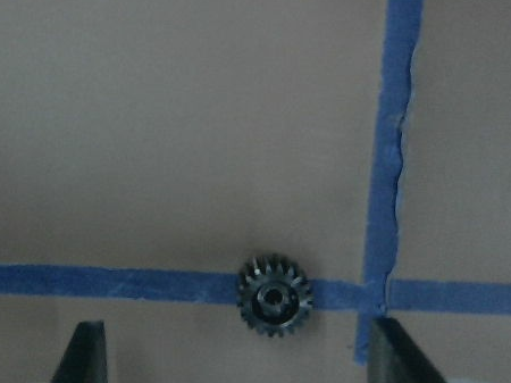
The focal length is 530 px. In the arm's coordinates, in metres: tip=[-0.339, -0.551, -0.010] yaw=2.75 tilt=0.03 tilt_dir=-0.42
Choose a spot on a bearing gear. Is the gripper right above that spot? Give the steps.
Bearing gear: at (273, 294)
Where the gripper would land: (234, 333)
Error right in the picture: about 0.012 m
Error up in the picture: about 0.014 m
Picture right, in the arm's axes = (cos(yaw), sin(yaw)) = (cos(2.75), sin(2.75)) = (-0.924, 0.382)
Picture up, in the arm's axes = (-sin(yaw), cos(yaw)) = (-0.382, -0.924)
Move = error right * picture right + error up * picture up = 0.012 * (-0.924, 0.382) + 0.014 * (-0.382, -0.924) = (-0.016, -0.008) m
New position = tip + move = (-0.339, -0.551) + (-0.016, -0.008) = (-0.355, -0.559) m
Length of the move = sqrt((-0.016)^2 + (-0.008)^2) = 0.018 m
Lined up (within 0.02 m)? 0.018 < 0.02, so yes
